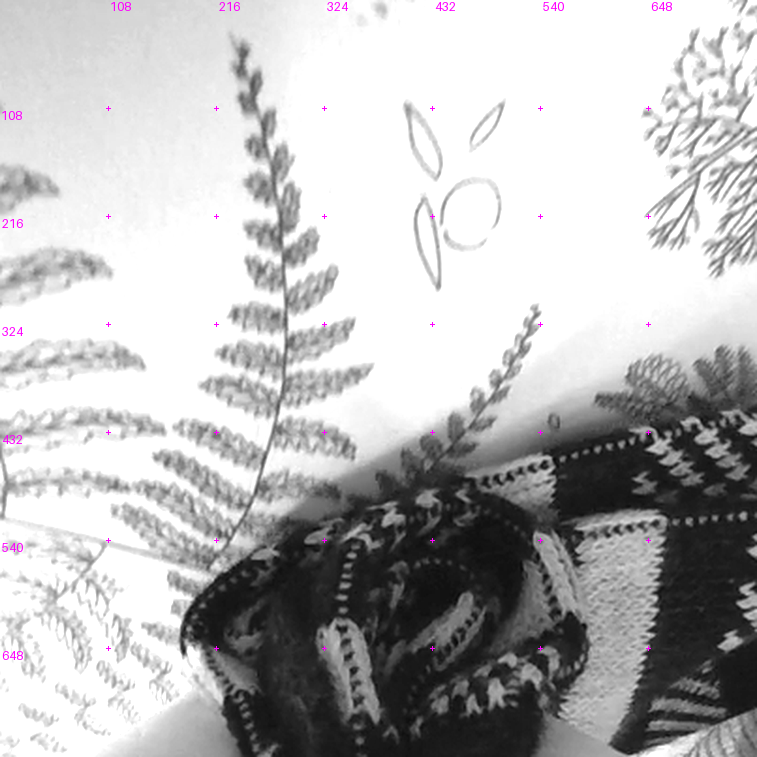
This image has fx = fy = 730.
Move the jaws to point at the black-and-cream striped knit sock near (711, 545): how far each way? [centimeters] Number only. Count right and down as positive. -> [4.5, -2.1]
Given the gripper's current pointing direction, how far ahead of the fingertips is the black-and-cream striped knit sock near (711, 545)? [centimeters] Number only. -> 0.9
